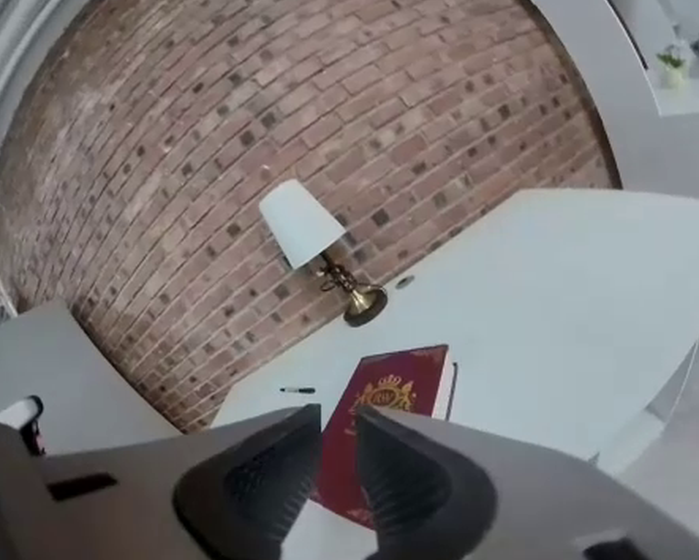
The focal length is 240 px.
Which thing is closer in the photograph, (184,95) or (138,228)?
(184,95)

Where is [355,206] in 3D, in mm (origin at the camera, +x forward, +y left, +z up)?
(652, -16, 206)

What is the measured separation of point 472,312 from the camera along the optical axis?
384mm

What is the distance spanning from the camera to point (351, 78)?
0.55 m

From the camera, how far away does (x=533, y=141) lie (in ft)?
2.01

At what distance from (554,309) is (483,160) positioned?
0.55m

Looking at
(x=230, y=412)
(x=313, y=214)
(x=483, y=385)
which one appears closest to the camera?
(x=483, y=385)

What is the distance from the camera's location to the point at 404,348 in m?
0.41

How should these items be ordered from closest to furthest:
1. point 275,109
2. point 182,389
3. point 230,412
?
1. point 275,109
2. point 230,412
3. point 182,389

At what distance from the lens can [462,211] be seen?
0.67m

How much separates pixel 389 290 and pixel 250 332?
472 millimetres

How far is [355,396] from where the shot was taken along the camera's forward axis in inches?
12.37

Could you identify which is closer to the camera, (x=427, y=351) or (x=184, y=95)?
(x=427, y=351)

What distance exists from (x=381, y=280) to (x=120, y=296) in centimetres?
94.9

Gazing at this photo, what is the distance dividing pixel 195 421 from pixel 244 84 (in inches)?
50.83

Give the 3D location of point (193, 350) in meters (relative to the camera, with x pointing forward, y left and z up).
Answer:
(0.749, 0.566, -0.255)

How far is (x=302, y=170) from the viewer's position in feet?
2.02

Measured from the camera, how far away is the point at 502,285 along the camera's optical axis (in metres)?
0.39

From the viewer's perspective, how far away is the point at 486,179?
645 millimetres

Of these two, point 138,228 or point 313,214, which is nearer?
point 313,214

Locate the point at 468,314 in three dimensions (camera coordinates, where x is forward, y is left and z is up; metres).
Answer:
(0.385, -0.205, -0.057)

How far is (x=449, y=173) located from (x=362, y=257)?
35.5cm

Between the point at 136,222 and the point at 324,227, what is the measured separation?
654mm
